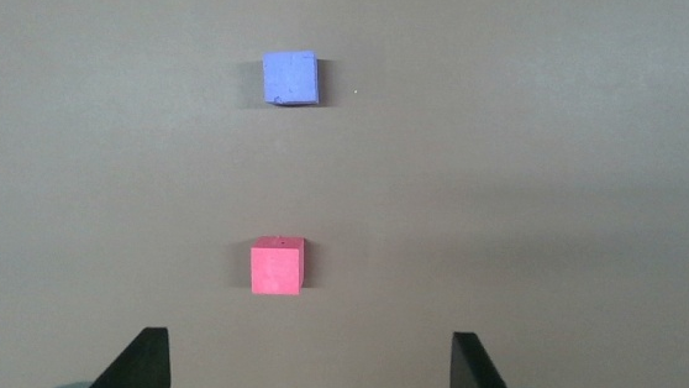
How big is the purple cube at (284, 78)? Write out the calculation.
Actual span ≈ 6.4 cm
Edges: (263, 79), (318, 77)
Apparent span = √((318 - 263)² + (79 - 77)²) = 55 px
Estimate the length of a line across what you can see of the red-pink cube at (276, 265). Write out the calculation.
Actual span ≈ 6.6 cm
Edges: (251, 265), (304, 265)
Apparent span = 304 - 251 = 53 px
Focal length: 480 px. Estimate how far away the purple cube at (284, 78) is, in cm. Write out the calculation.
Distance from the camera = focal length × actual span / apparent span = 480 × 6.4 / 55 = 55.9 cm
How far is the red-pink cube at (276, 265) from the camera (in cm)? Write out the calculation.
Distance from the camera = focal length × actual span / apparent span = 480 × 6.6 / 53 = 59.8 cm
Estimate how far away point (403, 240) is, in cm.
64.6
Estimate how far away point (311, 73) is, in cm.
56.8
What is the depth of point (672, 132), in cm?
62.4
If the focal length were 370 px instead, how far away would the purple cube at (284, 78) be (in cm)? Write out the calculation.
Distance from the camera = focal length × actual span / apparent span = 370 × 6.4 / 55 = 43.1 cm
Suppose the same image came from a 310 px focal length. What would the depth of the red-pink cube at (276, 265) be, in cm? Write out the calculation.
Distance from the camera = focal length × actual span / apparent span = 310 × 6.6 / 53 = 38.6 cm
